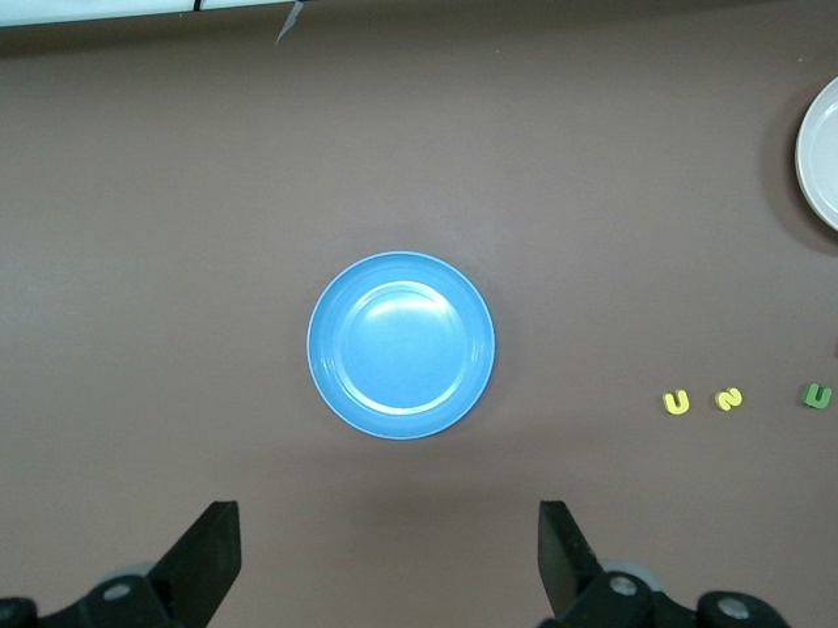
The blue plate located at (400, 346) closer than 160 mm to the fingertips?
Answer:
no
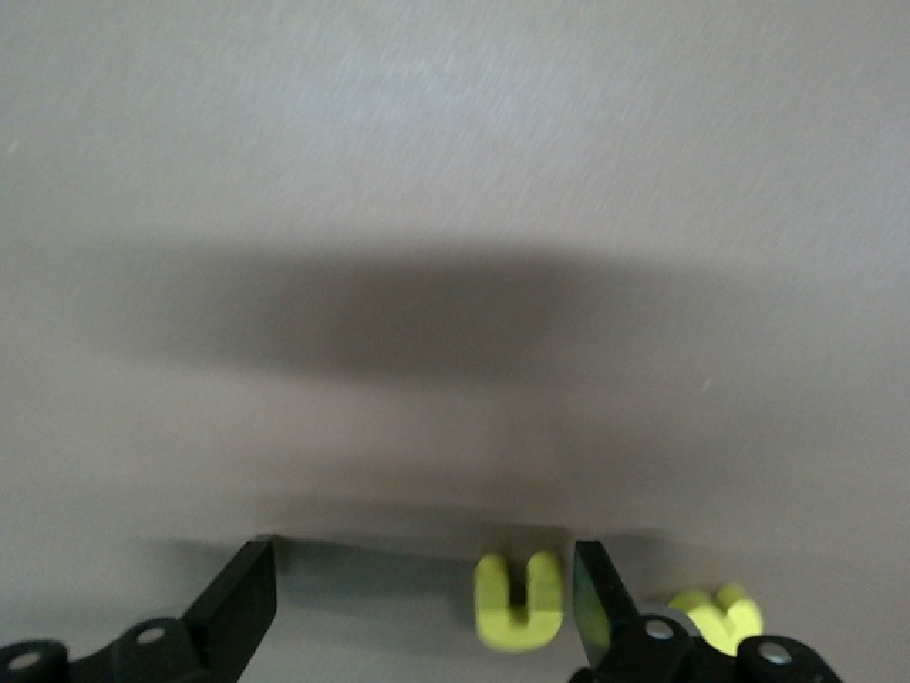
The yellow arch located at (519, 599) closer than 60 mm to the fingertips?
Answer:
yes
